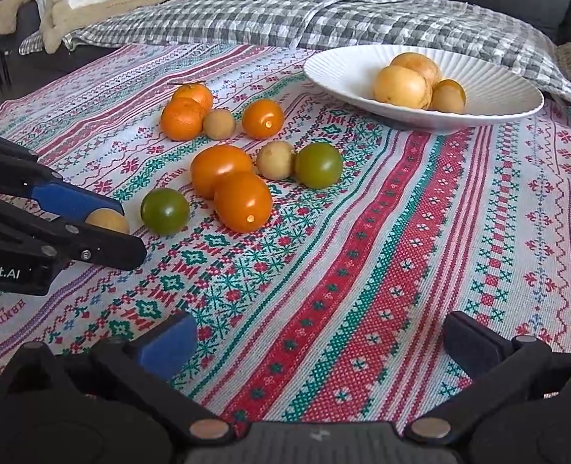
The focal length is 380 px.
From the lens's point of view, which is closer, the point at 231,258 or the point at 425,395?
the point at 425,395

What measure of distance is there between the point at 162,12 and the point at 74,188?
630 millimetres

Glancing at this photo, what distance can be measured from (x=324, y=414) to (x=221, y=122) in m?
0.23

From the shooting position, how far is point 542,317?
138 mm

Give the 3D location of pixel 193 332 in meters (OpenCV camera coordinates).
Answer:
(-0.033, 0.036, 0.130)

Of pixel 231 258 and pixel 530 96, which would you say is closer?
pixel 231 258

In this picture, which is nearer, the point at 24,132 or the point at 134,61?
the point at 24,132

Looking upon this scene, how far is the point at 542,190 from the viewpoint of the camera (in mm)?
203

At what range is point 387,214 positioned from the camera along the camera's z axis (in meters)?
0.20

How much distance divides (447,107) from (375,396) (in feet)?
0.78

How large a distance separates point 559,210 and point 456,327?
14.0cm

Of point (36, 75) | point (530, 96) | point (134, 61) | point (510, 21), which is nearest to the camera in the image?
point (530, 96)

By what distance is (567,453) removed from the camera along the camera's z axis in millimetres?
36

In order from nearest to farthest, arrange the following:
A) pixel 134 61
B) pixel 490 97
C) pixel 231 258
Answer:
pixel 231 258 → pixel 490 97 → pixel 134 61

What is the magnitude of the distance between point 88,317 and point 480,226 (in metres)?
0.21

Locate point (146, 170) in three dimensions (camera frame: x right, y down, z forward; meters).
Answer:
(-0.102, -0.045, 0.259)

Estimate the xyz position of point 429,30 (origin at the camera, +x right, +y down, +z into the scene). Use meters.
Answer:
(0.178, -0.258, 0.403)

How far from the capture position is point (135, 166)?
0.27 meters

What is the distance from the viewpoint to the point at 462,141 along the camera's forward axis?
250 mm

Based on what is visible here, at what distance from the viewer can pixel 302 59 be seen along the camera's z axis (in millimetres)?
450

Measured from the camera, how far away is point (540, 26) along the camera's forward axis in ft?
2.04

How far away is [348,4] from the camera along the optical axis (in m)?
0.50

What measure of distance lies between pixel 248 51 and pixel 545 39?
24.45 inches
